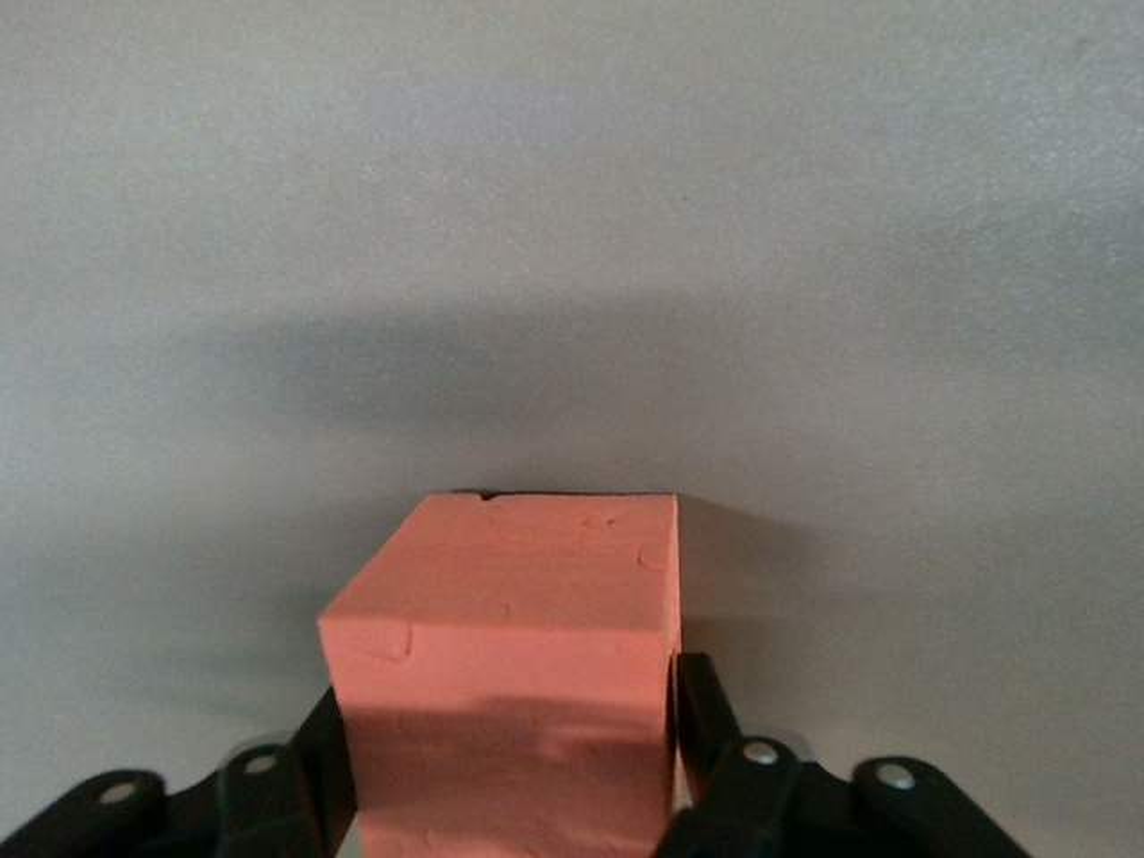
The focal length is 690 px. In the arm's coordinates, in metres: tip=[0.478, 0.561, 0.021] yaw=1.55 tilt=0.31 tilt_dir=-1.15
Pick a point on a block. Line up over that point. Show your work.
Block: at (503, 642)
Spot straight below the gripper: (530, 683)
Offset right in the picture ≈ 0.009 m (as if seen from straight overhead; perspective puts the point's pixel left of the landing spot)
Offset up in the picture ≈ 0.034 m
Picture right, in the arm's axes = (cos(yaw), sin(yaw)) = (cos(1.55), sin(1.55)) = (0.021, 1.000)
Picture up, in the arm's axes = (-sin(yaw), cos(yaw)) = (-1.000, 0.021)
Move = offset right × picture right + offset up × picture up = 0.009 × (0.021, 1.000) + 0.034 × (-1.000, 0.021) = (-0.034, 0.010) m
Target = tip + move = (0.478, 0.561) + (-0.034, 0.010) = (0.444, 0.571) m
Length of the move = √((-0.034)² + 0.010²) = 0.035 m
Already lined up (within 0.02 m)? 0.035 ≥ 0.02, so no
